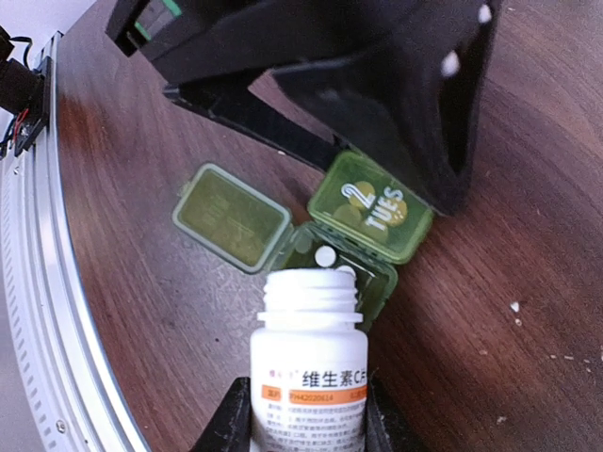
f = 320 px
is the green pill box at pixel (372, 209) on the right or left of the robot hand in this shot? Right
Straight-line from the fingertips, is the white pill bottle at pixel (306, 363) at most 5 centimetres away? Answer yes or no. Yes
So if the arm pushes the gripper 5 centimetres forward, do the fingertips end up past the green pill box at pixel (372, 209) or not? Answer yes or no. Yes
